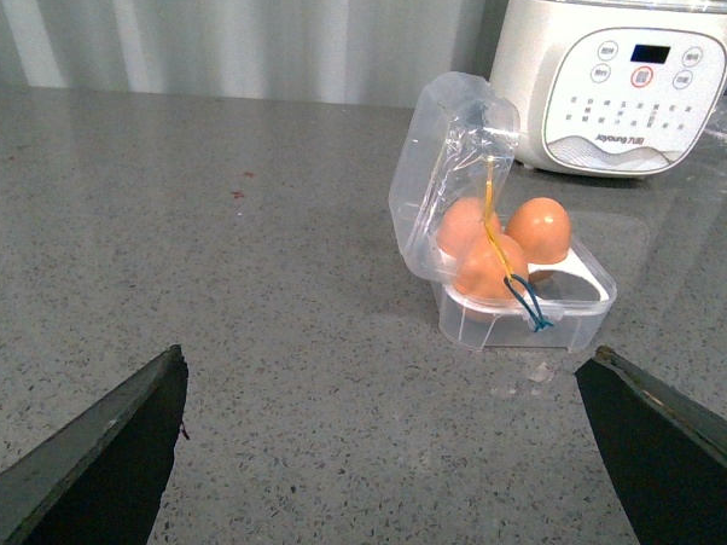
[request] To make the egg at [459, 230]'s bounding box enclose the white kitchen appliance at [610, 64] as well, do you extend it on the left or right side?
[reply] right
[request] Suppose a half-photo thumbnail must exclude the white kitchen appliance at [610, 64]. Which half, left or right, should it show?
[reply] left
[request] A robot must reject the incorrect claim about distance to the camera. Which does it reject: the egg at [459, 230] is nearer or the white kitchen appliance at [610, 64] is nearer?
[reply] the white kitchen appliance is nearer
[request] If this image loads line by line from the bottom up, which of the white kitchen appliance at [610, 64] or the egg at [459, 230] appears on screen first?
[reply] the egg
[request] Towing the white kitchen appliance at [610, 64] and the egg at [459, 230] away from the lens together, is the white kitchen appliance at [610, 64] the trailing one?
[reply] no
